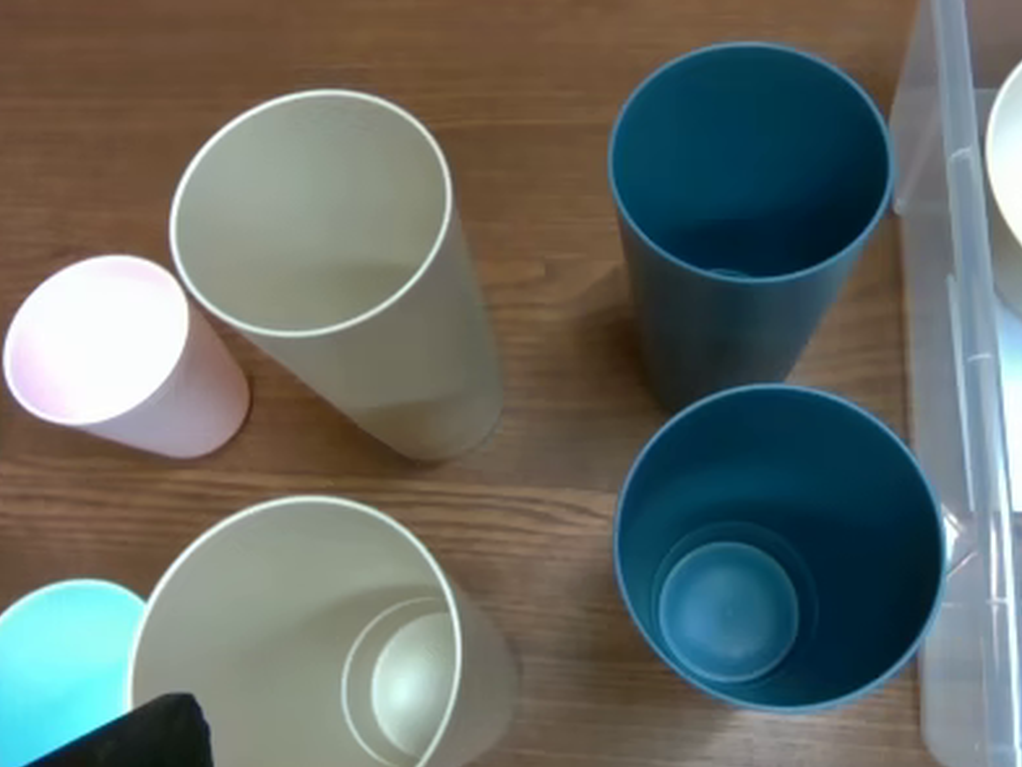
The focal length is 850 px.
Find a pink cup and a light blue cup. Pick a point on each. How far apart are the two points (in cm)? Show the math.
Pink cup: pixel (121, 371), depth ≈ 36.4 cm
Light blue cup: pixel (50, 656), depth ≈ 33.4 cm
Gap in the image plane ≈ 11.6 cm
Depth gap = 36.4 − 33.4 = 3.0 cm
Distance = √(gap in the image plane² + depth gap²) = √(11.6² + 3.0²) = 12.0 cm
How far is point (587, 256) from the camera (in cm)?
44.6
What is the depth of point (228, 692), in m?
0.267
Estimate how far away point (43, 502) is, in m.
0.413
